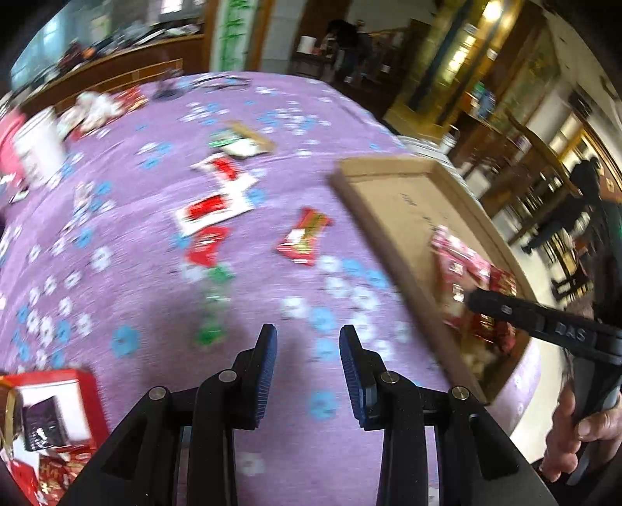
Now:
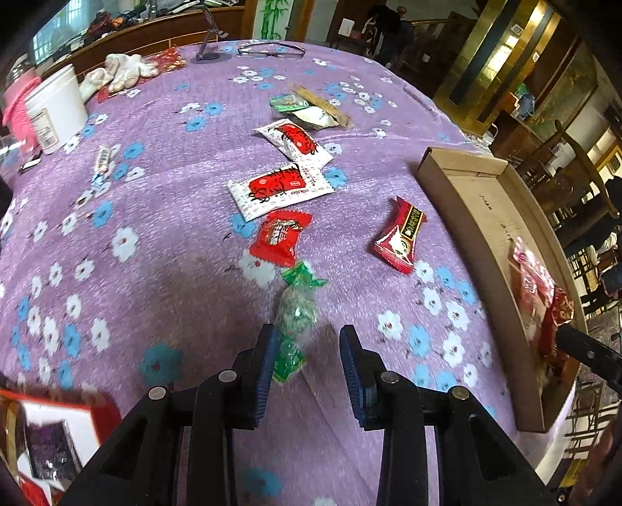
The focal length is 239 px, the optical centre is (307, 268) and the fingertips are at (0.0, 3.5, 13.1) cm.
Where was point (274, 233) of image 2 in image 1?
[202, 244]
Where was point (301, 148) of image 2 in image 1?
[227, 177]
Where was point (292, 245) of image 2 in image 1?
[215, 252]
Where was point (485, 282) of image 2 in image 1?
[394, 269]
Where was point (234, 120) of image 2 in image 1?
[180, 157]
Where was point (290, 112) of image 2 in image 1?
[222, 146]
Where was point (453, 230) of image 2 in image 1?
[364, 227]
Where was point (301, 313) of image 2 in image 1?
[217, 298]
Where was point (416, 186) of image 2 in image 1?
[331, 194]
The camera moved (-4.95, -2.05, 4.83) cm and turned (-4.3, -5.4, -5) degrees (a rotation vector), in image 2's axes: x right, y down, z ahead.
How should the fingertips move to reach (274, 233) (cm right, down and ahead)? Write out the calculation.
In image 1: (202, 244)
Lens distortion: too large to triangulate
Estimated depth ≈ 14.4 cm
Right of the camera = (x − centre x) × depth / focal length = (274 − 307) × 14.4 / 239 = -2.0 cm
Down from the camera = (y − centre y) × depth / focal length = (233 − 268) × 14.4 / 239 = -2.1 cm
Offset = (right, down, depth) − fingertips = (-2.0, -2.1, 14.4) − (0.0, 3.5, 13.1) = (-2.0, -5.6, 1.3) cm
Between the fingers? no
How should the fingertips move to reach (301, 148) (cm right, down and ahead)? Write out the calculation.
In image 1: (227, 177)
Lens distortion: too large to triangulate
Estimated depth ≈ 18.6 cm
Right of the camera ≈ -0.5 cm
Down from the camera ≈ -10.2 cm
Offset = (right, down, depth) − fingertips = (-0.5, -10.2, 18.6) − (0.0, 3.5, 13.1) = (-0.5, -13.7, 5.5) cm
Between the fingers? no
